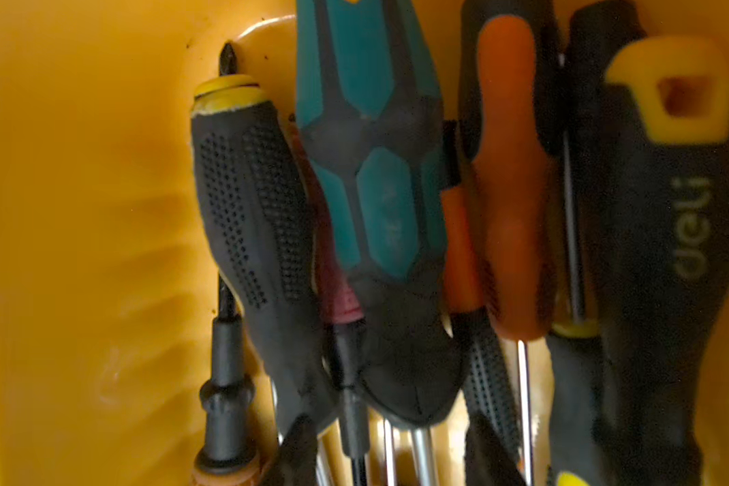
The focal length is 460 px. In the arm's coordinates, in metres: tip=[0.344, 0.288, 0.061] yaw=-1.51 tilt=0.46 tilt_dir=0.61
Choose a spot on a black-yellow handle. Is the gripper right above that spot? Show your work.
Black-yellow handle: at (251, 209)
Spot straight below the gripper: (399, 398)
Gap right in the image ≈ -0.031 m
Gap up in the image ≈ 0.043 m
Image right, in the arm's axes = (cos(yaw), sin(yaw)) = (cos(-1.51), sin(-1.51)) = (0.061, -0.998)
Image up, in the arm's axes = (-sin(yaw), cos(yaw)) = (0.998, 0.061)
Move = gap right × image right + gap up × image up = -0.031 × (0.061, -0.998) + 0.043 × (0.998, 0.061) = (0.041, 0.034) m
Target = tip + move = (0.344, 0.288) + (0.041, 0.034) = (0.385, 0.322) m
Length of the move = √(0.041² + 0.034²) = 0.053 m
Lined up (within 0.02 m)? 0.053 ≥ 0.02, so no
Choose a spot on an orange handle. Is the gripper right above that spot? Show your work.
Orange handle: at (507, 168)
Spot straight below the gripper: (399, 398)
Gap right in the image ≈ 0.023 m
Gap up in the image ≈ 0.052 m
Image right, in the arm's axes = (cos(yaw), sin(yaw)) = (cos(-1.51), sin(-1.51)) = (0.061, -0.998)
Image up, in the arm's axes = (-sin(yaw), cos(yaw)) = (0.998, 0.061)
Move = gap right × image right + gap up × image up = 0.023 × (0.061, -0.998) + 0.052 × (0.998, 0.061) = (0.053, -0.020) m
Target = tip + move = (0.344, 0.288) + (0.053, -0.020) = (0.397, 0.268) m
Length of the move = √(0.053² + (-0.020)²) = 0.057 m
Lined up (within 0.02 m)? 0.057 ≥ 0.02, so no
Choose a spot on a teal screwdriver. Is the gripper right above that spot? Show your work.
Teal screwdriver: at (365, 168)
Spot straight below the gripper: (399, 398)
Gap right in the image ≈ -0.005 m
Gap up in the image ≈ 0.052 m
Image right, in the arm's axes = (cos(yaw), sin(yaw)) = (cos(-1.51), sin(-1.51)) = (0.061, -0.998)
Image up, in the arm's axes = (-sin(yaw), cos(yaw)) = (0.998, 0.061)
Move = gap right × image right + gap up × image up = -0.005 × (0.061, -0.998) + 0.052 × (0.998, 0.061) = (0.052, 0.008) m
Target = tip + move = (0.344, 0.288) + (0.052, 0.008) = (0.396, 0.296) m
Length of the move = √(0.052² + 0.008²) = 0.053 m
Lined up (within 0.02 m)? 0.053 ≥ 0.02, so no
